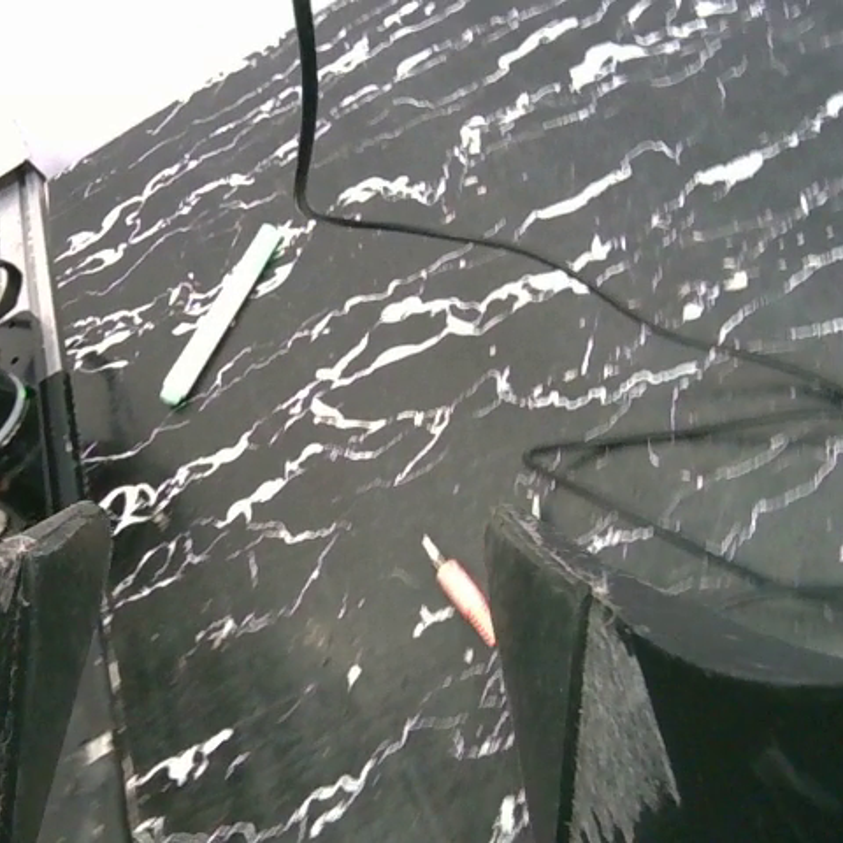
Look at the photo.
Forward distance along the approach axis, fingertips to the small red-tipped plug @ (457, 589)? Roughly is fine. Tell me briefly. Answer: 5 cm forward.
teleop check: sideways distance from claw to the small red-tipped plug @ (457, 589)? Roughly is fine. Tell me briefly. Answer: Approximately 5 cm to the right.
